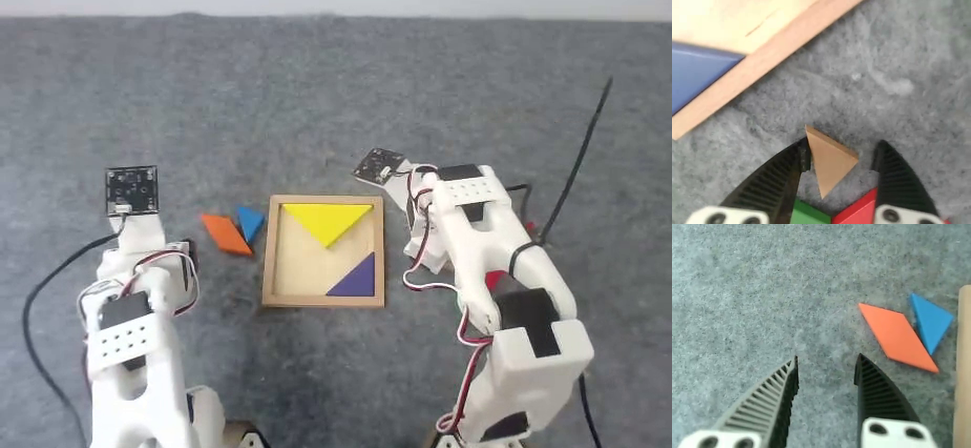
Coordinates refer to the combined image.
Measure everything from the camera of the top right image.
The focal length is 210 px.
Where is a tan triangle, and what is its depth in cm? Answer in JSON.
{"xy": [831, 160], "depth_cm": 11.4}
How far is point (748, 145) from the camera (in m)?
0.119
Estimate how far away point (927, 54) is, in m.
0.098
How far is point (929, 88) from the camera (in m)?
0.106
